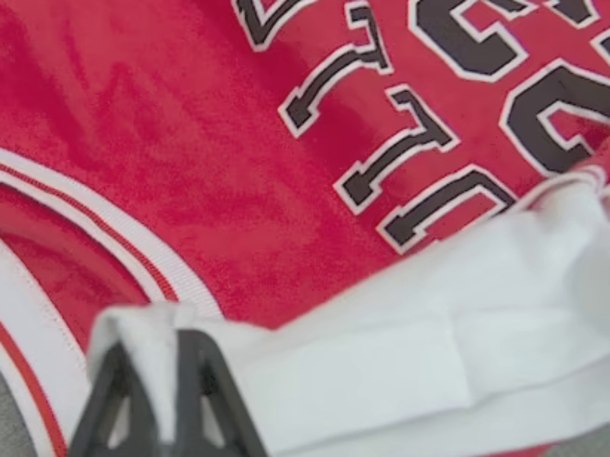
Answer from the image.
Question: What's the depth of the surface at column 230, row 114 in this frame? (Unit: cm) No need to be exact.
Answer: 24 cm.

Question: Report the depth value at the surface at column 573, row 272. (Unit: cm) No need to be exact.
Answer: 14 cm.

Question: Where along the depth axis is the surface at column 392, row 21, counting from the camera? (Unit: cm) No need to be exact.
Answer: 27 cm.

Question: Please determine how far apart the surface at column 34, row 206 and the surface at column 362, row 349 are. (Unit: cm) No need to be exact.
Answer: 12 cm.

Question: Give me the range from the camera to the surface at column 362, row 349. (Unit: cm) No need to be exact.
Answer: 12 cm.

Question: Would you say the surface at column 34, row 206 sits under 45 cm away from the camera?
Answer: Yes.

